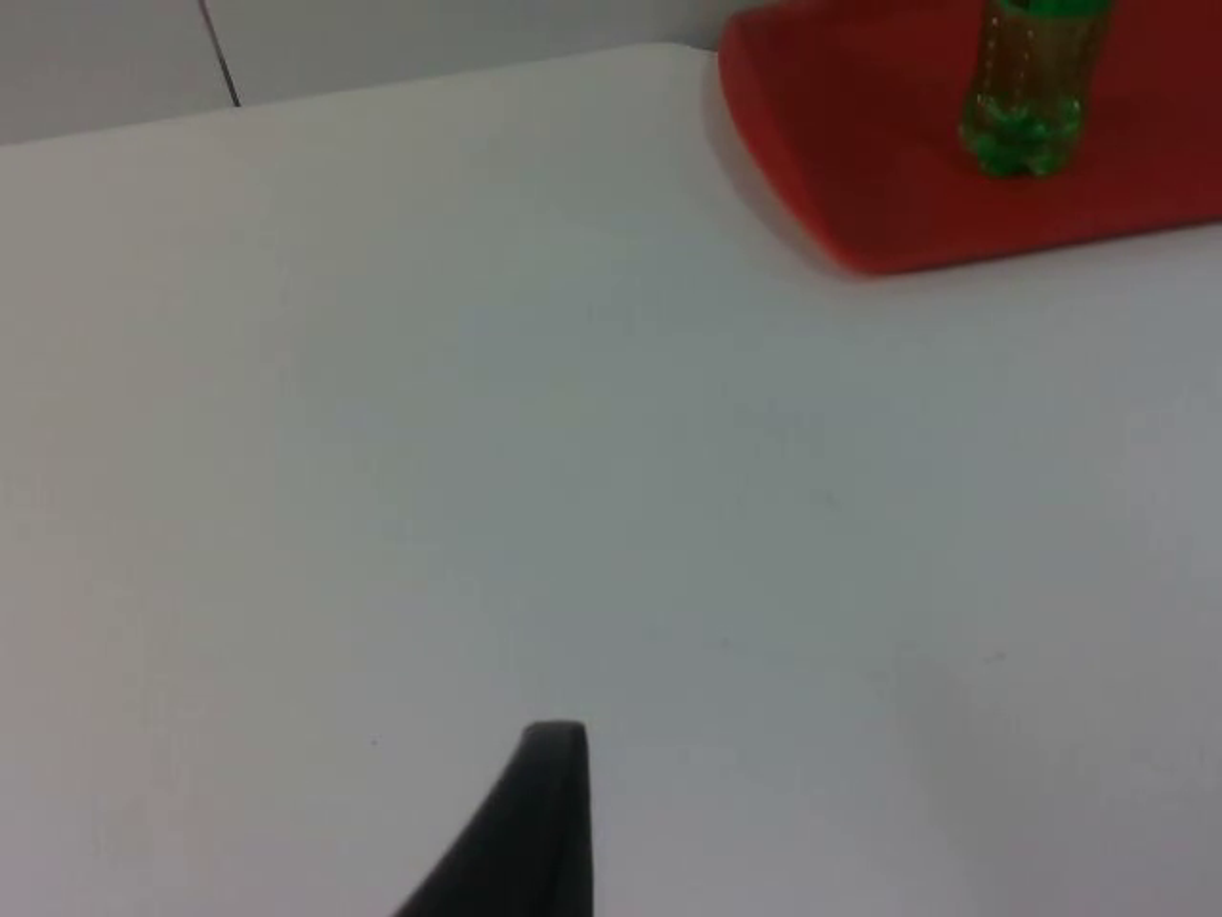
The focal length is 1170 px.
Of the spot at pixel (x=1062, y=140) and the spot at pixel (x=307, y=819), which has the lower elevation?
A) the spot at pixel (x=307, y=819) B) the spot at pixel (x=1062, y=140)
A
